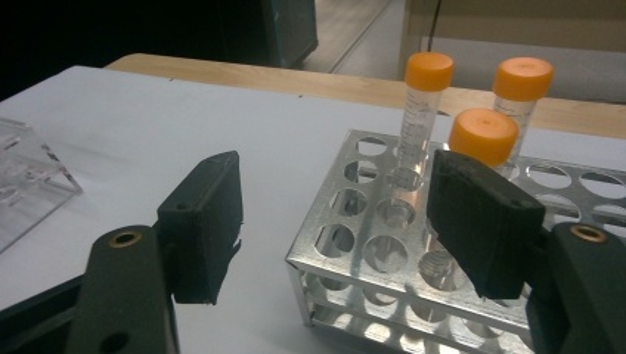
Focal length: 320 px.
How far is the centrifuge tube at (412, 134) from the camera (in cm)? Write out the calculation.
Physical size ≈ 6.5 cm
Endpoints: (400, 186), (433, 54)
Apparent size = √((433 - 400)² + (186 - 54)²) = 136 px
Depth = focal length · physical size / apparent size = 320 · 6.5 / 136 = 15.3 cm
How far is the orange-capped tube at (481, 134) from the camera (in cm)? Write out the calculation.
Physical size ≈ 2.0 cm
Endpoints: (453, 122), (512, 147)
Apparent size = √((512 - 453)² + (147 - 122)²) = 64 px
Depth = focal length · physical size / apparent size = 320 · 2.0 / 64 = 10.0 cm
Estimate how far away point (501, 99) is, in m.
0.140
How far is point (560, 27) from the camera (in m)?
1.125
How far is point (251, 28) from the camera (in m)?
1.406
